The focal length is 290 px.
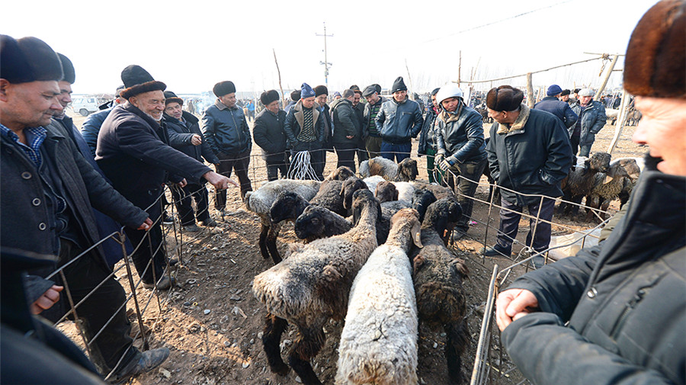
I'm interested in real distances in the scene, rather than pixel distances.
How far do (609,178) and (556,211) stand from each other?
1.19m

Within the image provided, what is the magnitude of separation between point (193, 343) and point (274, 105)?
17.0ft

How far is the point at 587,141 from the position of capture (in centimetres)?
914

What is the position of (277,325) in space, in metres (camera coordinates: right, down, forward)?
(-0.62, 1.27, 2.73)

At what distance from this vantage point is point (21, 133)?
2080 millimetres

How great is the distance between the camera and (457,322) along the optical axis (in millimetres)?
2629

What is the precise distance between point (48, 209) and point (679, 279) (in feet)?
10.9

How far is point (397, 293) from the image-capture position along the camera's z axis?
7.79 ft

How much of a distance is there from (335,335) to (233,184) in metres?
2.24

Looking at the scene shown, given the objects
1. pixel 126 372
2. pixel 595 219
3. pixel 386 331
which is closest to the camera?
pixel 386 331

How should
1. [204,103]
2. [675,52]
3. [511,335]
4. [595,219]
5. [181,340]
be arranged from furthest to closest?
[204,103] > [595,219] > [181,340] > [511,335] > [675,52]

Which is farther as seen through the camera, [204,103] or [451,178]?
[204,103]

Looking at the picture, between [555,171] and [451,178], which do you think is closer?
[555,171]

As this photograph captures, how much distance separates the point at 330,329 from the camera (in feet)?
11.2

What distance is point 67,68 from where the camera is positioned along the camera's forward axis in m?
3.28

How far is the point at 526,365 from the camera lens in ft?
3.59

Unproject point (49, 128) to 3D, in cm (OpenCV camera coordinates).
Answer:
(-235, -51, 230)

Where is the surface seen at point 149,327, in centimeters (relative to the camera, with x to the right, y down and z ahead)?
(-226, 157, 335)

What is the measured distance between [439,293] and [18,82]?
3.47 meters

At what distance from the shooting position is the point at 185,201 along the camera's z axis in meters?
5.61

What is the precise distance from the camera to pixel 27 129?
2094mm

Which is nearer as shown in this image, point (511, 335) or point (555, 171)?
point (511, 335)

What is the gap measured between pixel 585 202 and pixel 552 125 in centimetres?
445
